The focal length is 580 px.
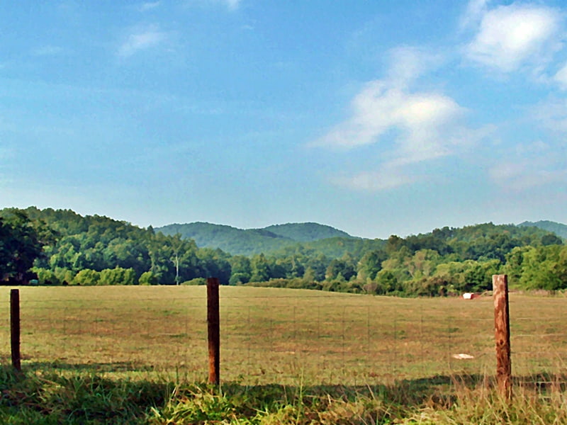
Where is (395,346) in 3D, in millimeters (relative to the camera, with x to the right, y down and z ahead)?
(3635, 4373, 18750)

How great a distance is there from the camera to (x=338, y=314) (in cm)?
3009

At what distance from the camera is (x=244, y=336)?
69.6 ft

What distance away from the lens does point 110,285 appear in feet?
182

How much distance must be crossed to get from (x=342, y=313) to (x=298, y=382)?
2341cm

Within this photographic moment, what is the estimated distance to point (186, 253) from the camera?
53.9 metres

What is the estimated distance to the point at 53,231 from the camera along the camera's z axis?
5706 centimetres

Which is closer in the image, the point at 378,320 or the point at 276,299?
the point at 378,320

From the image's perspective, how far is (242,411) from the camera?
18.9ft

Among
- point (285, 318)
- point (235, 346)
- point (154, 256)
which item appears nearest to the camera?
point (235, 346)

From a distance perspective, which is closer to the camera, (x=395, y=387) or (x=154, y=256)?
(x=395, y=387)

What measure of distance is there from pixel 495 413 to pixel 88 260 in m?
60.5

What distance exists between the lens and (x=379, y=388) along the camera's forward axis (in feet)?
20.5

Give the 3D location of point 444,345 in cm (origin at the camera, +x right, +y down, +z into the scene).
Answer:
(547, 453, 1962)

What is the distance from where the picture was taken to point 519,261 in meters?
53.0

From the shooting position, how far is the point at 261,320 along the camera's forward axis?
84.2ft

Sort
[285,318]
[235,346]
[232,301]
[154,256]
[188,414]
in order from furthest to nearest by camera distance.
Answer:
1. [154,256]
2. [232,301]
3. [285,318]
4. [235,346]
5. [188,414]

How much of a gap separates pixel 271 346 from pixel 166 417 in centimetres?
1304

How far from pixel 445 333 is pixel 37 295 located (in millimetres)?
25999

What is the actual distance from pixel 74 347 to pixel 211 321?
10571 mm

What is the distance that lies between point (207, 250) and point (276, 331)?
1404 inches

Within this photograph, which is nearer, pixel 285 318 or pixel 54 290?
pixel 285 318

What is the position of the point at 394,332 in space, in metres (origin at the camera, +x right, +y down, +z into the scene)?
(4.39, 4.75, 22.77)
